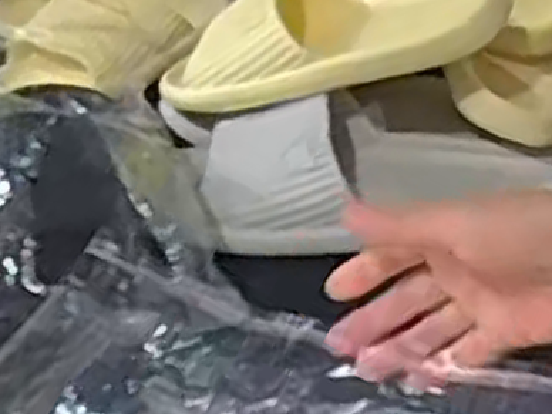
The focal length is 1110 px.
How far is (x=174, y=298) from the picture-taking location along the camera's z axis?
1.794 feet

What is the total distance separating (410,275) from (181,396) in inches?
4.50

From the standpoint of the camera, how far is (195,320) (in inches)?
21.37

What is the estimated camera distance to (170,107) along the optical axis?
0.785m

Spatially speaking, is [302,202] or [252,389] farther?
[302,202]

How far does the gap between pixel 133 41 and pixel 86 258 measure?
0.348 m

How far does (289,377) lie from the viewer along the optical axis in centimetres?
50.2

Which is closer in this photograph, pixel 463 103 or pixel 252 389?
pixel 252 389

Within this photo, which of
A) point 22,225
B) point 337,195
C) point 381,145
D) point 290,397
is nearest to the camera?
point 290,397

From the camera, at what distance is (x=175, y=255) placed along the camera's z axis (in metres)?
0.596

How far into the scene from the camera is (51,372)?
50.1 cm

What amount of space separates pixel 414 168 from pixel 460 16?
112 mm

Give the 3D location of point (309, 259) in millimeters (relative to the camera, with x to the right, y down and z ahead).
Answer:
(20, 31, 667)

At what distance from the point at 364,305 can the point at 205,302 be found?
81mm

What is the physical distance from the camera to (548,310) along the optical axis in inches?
17.92

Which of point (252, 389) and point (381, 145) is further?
point (381, 145)

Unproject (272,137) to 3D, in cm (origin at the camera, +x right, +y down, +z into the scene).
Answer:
(-0.2, -4.3, 69.1)

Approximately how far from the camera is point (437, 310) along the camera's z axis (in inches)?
19.77

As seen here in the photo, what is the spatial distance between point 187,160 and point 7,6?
0.314 metres

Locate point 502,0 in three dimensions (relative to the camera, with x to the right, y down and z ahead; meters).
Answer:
(0.140, -0.128, 0.676)

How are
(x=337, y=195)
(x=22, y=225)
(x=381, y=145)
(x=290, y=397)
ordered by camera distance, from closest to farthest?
(x=290, y=397)
(x=22, y=225)
(x=337, y=195)
(x=381, y=145)

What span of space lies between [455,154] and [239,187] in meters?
0.148

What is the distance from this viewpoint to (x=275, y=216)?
2.203 ft
